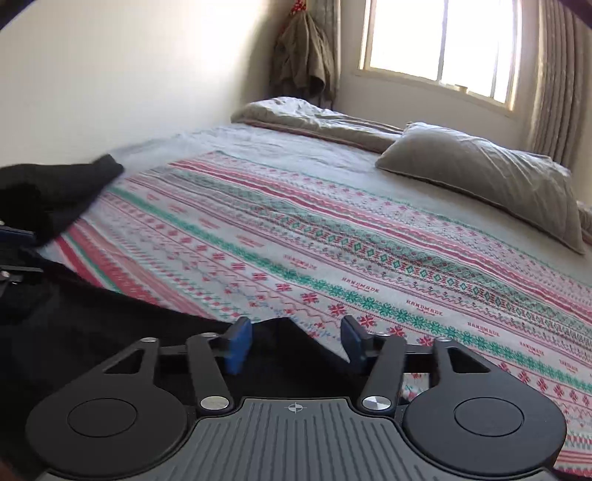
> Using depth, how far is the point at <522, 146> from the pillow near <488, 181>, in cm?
176.8 centimetres.
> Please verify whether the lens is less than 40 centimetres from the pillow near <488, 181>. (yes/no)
No.
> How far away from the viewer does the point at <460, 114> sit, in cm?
168.7 centimetres.
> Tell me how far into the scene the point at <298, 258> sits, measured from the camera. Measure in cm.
30.1 centimetres.
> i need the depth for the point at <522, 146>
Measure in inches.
59.6 inches.
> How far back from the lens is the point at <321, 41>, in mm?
1731 millimetres.
